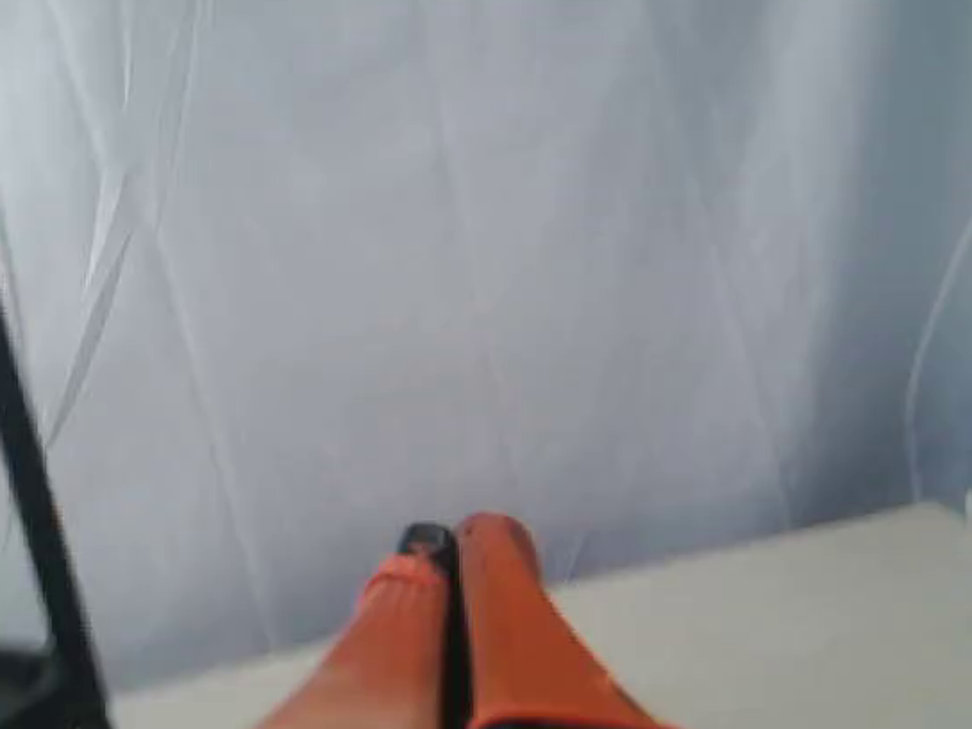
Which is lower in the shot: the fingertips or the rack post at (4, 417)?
the fingertips
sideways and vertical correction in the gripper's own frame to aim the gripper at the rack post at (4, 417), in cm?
left: 16.5; down: 6.4
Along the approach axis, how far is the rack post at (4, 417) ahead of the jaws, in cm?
19.7
